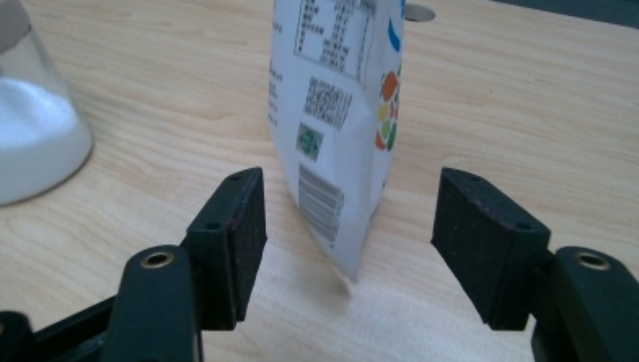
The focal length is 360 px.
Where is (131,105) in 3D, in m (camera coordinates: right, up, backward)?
(-0.137, 0.055, -0.258)

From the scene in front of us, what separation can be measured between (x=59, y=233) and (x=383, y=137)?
0.171 metres

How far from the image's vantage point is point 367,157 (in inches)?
5.34

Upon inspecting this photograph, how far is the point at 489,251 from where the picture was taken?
3.10 inches

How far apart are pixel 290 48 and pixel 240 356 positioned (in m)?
0.128

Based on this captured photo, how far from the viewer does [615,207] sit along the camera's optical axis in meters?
0.211

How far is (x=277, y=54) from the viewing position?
0.147 m

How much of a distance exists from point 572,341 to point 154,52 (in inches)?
13.46

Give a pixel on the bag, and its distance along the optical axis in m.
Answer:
(336, 110), 0.136 m

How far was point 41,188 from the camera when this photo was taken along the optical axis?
194 mm

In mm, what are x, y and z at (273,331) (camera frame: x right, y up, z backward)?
(-20, -66, -154)

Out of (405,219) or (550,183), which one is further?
(550,183)

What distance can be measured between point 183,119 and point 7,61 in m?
0.101

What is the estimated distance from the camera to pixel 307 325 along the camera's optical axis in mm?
156

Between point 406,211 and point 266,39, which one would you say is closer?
point 406,211

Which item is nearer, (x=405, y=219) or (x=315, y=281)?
(x=315, y=281)

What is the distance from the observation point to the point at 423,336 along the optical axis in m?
0.155

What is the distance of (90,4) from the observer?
14.58 inches
